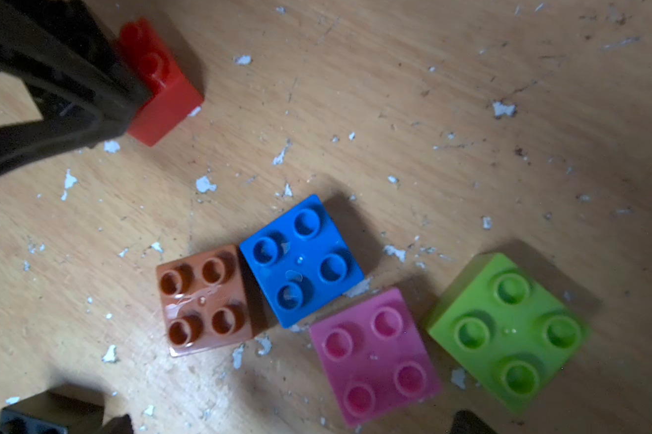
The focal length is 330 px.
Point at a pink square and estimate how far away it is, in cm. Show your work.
Location: (372, 354)
Edge pixels: (327, 377), (421, 338)
Size in the image = sqrt((421 - 327)^2 + (377 - 338)^2) = 102 px
Physical size ≈ 3.1 cm
Distance = focal length * physical size / size in the image = 330 * 3.1 / 102 = 10.0 cm
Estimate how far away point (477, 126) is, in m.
0.121
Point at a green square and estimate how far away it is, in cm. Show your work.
Location: (508, 331)
Edge pixels: (467, 370), (541, 286)
Size in the image = sqrt((541 - 467)^2 + (370 - 286)^2) = 112 px
Physical size ≈ 3.1 cm
Distance = focal length * physical size / size in the image = 330 * 3.1 / 112 = 9.1 cm
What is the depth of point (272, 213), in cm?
13.3
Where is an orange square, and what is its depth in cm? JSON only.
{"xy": [203, 301], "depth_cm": 11.5}
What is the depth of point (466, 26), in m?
0.125
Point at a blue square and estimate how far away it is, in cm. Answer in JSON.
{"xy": [300, 261], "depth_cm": 11.0}
